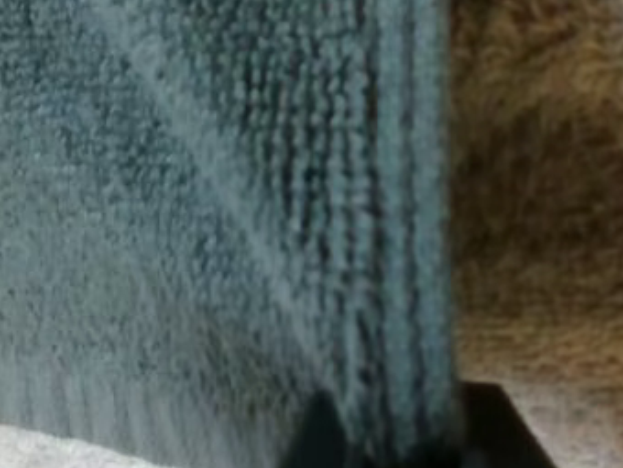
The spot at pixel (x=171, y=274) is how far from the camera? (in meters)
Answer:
It's 0.150 meters away.
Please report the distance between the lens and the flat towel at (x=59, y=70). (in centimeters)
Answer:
It's about 15.8 centimeters away.
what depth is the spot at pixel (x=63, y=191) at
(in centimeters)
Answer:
It's roughly 16.2 centimeters from the lens.
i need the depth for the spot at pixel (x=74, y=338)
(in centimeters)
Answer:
Maybe 16.8 centimeters.
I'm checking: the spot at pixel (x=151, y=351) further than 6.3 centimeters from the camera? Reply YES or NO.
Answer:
YES
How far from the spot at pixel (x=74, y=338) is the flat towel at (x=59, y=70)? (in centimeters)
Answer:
4.0 centimeters or so.
